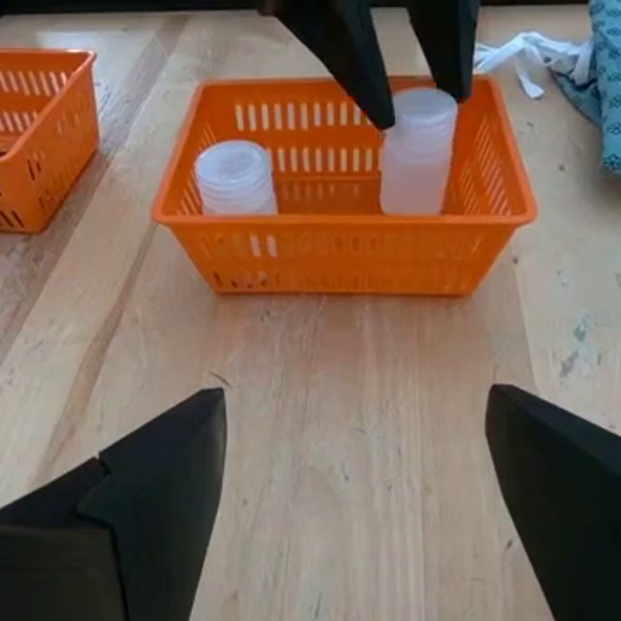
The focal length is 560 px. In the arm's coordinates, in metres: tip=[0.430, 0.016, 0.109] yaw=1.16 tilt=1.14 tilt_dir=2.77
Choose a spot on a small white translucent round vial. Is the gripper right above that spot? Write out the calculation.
Small white translucent round vial: at (235, 163)
Where the gripper would land: (354, 591)
Error right in the picture ~ -0.040 m
Error up in the picture ~ 0.145 m
Picture right, in the arm's axes = (cos(yaw), sin(yaw)) = (cos(1.16), sin(1.16)) = (0.399, 0.917)
Picture up, in the arm's axes = (-sin(yaw), cos(yaw)) = (-0.917, 0.399)
Move = error right * picture right + error up * picture up = -0.040 * (0.399, 0.917) + 0.145 * (-0.917, 0.399) = (-0.149, 0.021) m
Target = tip + move = (0.430, 0.016) + (-0.149, 0.021) = (0.281, 0.037) m
Length of the move = sqrt((-0.149)**2 + 0.021**2) = 0.150 m
Lined up (within 0.02 m)? 0.150 >= 0.02, so no
